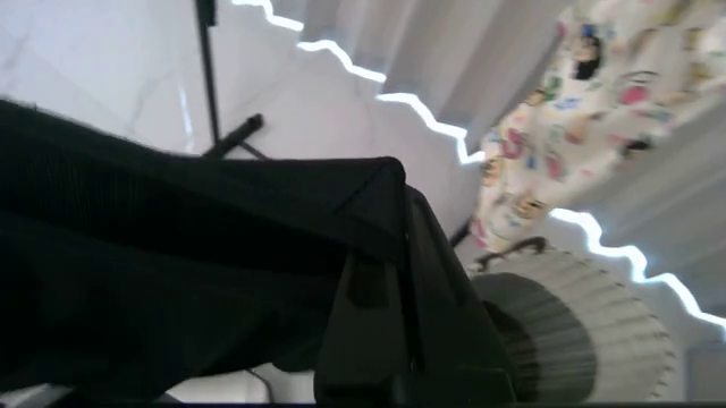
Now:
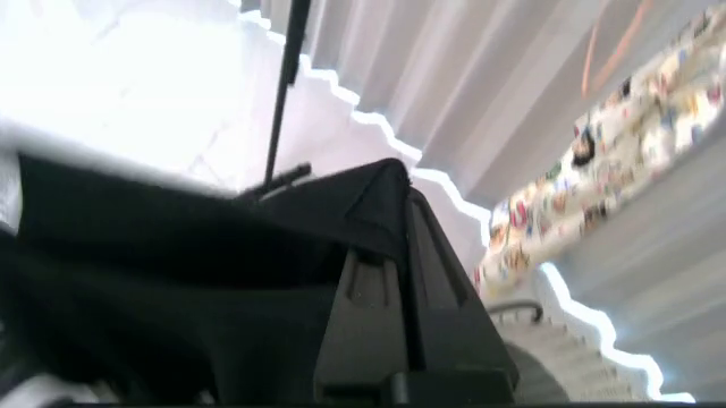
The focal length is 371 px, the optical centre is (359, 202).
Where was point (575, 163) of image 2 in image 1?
[579, 78]
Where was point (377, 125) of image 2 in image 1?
[328, 50]
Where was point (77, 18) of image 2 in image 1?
out of view
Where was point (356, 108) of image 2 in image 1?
[301, 37]
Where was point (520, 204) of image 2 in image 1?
[512, 131]
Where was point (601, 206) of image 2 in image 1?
[643, 137]
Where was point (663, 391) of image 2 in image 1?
[648, 273]
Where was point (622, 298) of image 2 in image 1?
[608, 195]
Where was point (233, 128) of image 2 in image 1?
[161, 86]
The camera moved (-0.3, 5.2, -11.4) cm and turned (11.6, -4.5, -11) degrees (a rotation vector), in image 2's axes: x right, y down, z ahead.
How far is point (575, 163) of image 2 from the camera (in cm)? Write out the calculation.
Same point in image 1: (579, 78)
Lens distortion: small
With the camera's turn undone = (579, 78) rotated by (-11.6, 4.5, 11) degrees = (625, 200)
Parallax in x = 625 - 575 = 50 px
Pixels from centre = 625 - 359 = 266 px
Depth = (focal length · move right - pixels from centre · move ahead) / parallax = (371 · (-0.3) - 266 · (-11.4)) / 50 = (-111.3 - (-3032.4)) / 50 = 2921.1 / 50 = 58.4 cm
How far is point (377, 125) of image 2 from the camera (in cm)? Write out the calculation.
Same point in image 1: (328, 50)
Lens distortion: small
With the camera's turn undone = (328, 50) rotated by (-11.6, 4.5, 11) degrees = (379, 132)
Parallax in y = 132 - 125 = 7 px, too small to triangulate
Estimated depth ≈ 166.8 cm
